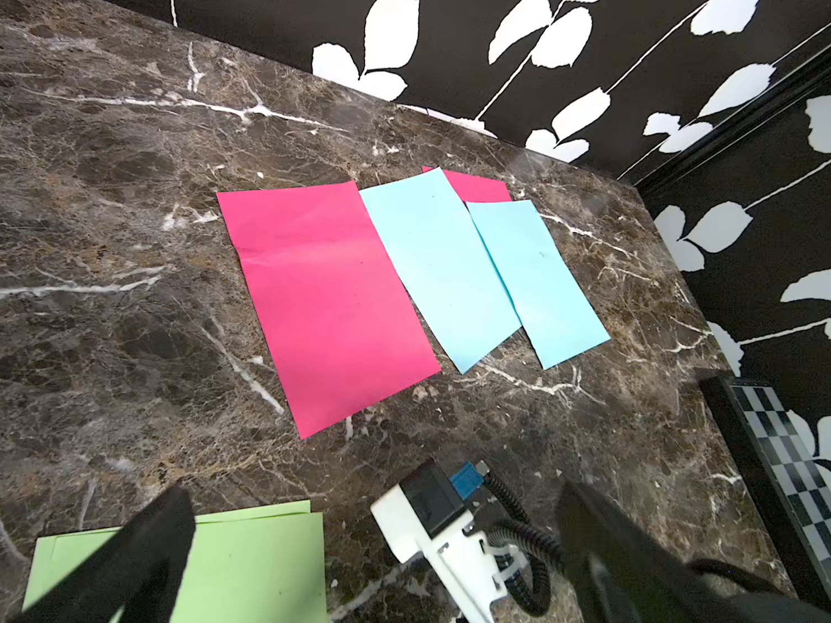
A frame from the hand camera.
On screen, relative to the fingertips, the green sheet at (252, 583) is lower.
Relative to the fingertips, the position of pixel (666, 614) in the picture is lower.
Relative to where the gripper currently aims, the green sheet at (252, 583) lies 0.071 m left and 0.161 m down.
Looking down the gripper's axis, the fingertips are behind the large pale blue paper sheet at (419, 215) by 0.365 m.
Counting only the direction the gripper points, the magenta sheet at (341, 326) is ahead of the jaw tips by 0.217 m.
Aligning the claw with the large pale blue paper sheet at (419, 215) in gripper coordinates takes 0.057 m right and 0.039 m down.
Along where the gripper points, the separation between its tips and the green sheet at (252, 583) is 0.063 m.
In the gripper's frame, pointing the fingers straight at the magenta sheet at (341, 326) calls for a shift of 0.026 m left and 0.089 m down.
